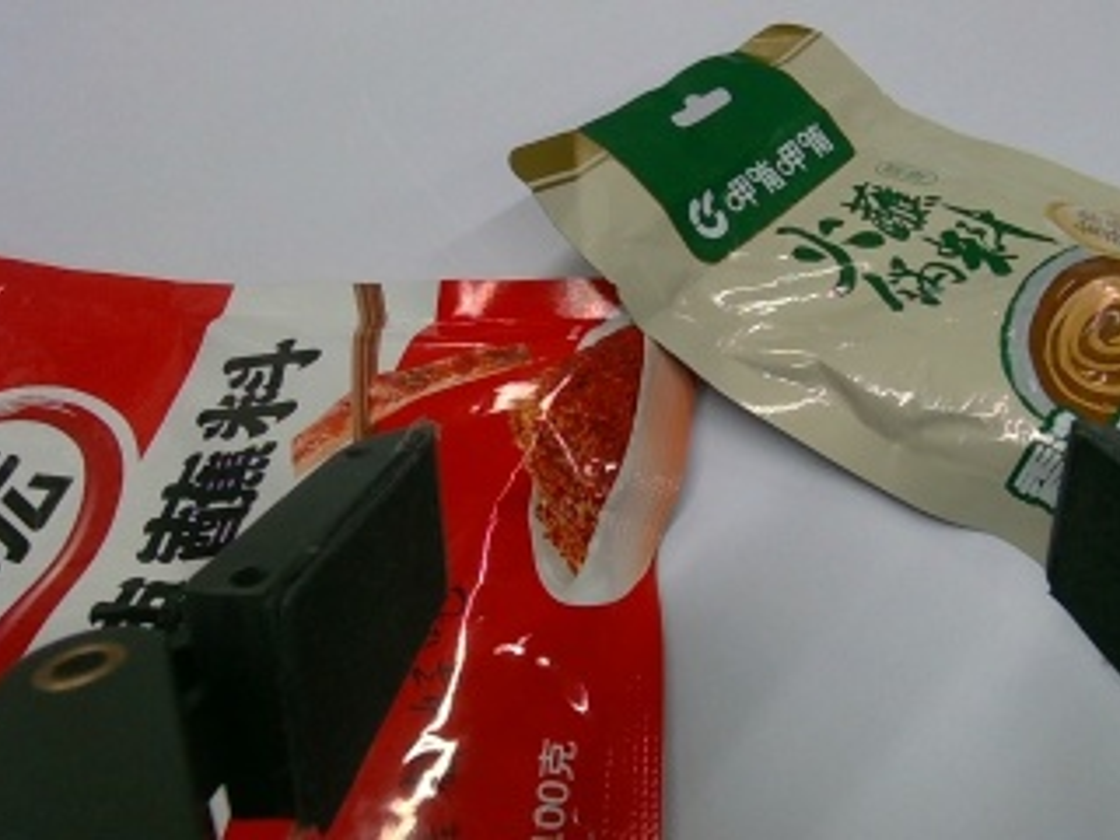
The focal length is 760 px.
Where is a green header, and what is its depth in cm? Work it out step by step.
Pixel: (722, 159)
Endpoints: (673, 81), (779, 216)
Apparent span = sqrt((779 - 673)^2 + (216 - 81)^2) = 172 px
Real span ≈ 4.7 cm
Distance from the camera = focal length * real span / apparent span = 760 * 4.7 / 172 = 20.8 cm
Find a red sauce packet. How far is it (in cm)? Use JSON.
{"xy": [187, 435], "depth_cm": 16.6}
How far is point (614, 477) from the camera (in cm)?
15.1
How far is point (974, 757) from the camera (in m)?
0.130
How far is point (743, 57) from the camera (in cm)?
22.2
